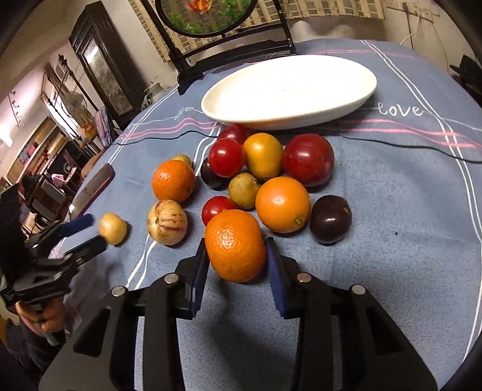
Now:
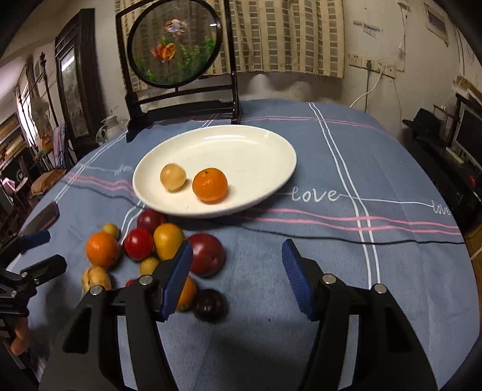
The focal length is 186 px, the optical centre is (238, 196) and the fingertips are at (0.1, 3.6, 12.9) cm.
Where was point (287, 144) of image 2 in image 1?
[359, 66]
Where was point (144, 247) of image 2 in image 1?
[235, 159]
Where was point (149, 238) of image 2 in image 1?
[241, 149]
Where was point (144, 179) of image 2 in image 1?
[216, 103]
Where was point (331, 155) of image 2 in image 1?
[401, 80]
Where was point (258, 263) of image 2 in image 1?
[369, 170]
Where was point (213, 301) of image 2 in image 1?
[340, 207]
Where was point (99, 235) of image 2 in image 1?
[170, 163]
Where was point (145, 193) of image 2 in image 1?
[220, 112]
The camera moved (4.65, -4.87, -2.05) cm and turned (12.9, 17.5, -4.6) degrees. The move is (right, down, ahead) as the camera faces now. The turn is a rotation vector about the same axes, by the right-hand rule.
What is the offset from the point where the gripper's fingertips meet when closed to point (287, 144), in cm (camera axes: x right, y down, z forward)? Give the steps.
In image 1: (359, 66)
Lens distortion: too large to triangulate
Estimated depth ≈ 28.6 cm
Right of the camera ≈ 8.0 cm
Down from the camera ≈ -8.5 cm
Offset = (right, down, depth) − fingertips = (8.0, -8.5, 28.6) − (0.1, 3.6, 12.9) = (7.9, -12.1, 15.7) cm
Would closing now pinch that exact spot? no
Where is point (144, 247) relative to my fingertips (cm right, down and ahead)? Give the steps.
In image 1: (235, 159)
Lens distortion: too large to triangulate
Estimated depth ≈ 15.6 cm
Right of the camera ≈ -9.0 cm
Down from the camera ≈ 4.9 cm
Offset = (right, down, depth) − fingertips = (-9.0, 4.9, 15.6) − (0.1, 3.6, 12.9) = (-9.1, 1.3, 2.7) cm
Would closing now pinch that exact spot? no
